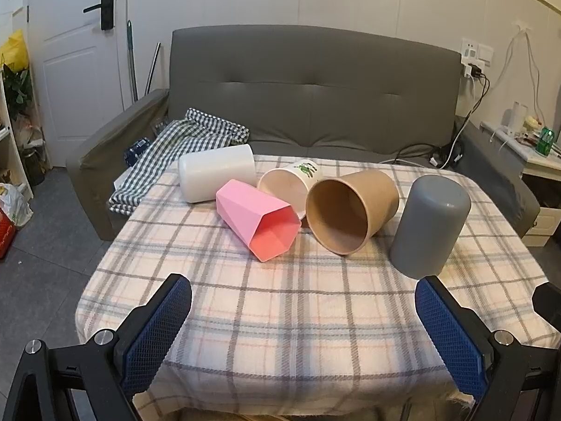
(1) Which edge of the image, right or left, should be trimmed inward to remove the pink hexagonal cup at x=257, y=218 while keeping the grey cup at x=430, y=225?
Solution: Left.
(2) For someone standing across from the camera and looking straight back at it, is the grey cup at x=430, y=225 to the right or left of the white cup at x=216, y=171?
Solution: Left.
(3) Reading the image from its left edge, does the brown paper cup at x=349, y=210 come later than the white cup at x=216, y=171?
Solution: Yes.
